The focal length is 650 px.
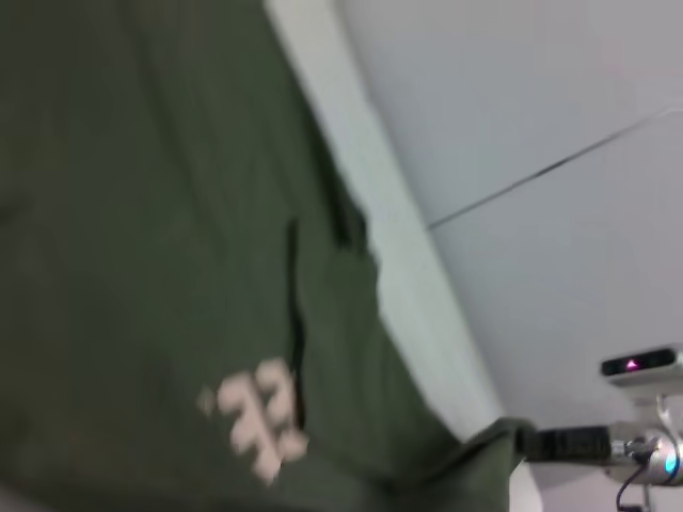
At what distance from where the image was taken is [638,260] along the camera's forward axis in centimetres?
87.7

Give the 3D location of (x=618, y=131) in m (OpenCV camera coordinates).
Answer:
(0.380, -0.173, 0.880)

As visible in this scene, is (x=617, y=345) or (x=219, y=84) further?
(x=617, y=345)

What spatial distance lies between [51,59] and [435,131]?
27.83 inches

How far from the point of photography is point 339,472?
40.7 cm

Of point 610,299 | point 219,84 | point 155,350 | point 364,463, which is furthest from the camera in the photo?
point 610,299

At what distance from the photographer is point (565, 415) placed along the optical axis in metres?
0.920

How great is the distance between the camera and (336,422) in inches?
16.87

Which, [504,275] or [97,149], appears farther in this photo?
[504,275]

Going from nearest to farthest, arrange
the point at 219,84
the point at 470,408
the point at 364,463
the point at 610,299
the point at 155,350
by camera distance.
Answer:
the point at 155,350, the point at 364,463, the point at 219,84, the point at 470,408, the point at 610,299

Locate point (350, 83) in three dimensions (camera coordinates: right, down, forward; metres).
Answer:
(0.023, -0.248, 0.913)

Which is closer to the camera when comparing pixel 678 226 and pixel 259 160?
pixel 259 160

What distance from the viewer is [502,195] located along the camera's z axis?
3.081 ft

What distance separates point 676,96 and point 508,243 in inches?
11.16

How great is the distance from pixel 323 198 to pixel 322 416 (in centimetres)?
21.7

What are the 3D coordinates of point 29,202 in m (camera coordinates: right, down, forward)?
(-0.129, -0.025, 0.278)

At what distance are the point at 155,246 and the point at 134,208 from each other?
22mm

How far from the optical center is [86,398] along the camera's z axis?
10.26 inches

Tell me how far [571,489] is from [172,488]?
82.4 centimetres

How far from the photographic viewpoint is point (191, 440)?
30.4cm

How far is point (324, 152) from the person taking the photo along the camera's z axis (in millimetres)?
611

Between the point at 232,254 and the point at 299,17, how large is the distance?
500 mm

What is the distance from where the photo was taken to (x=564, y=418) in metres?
0.919
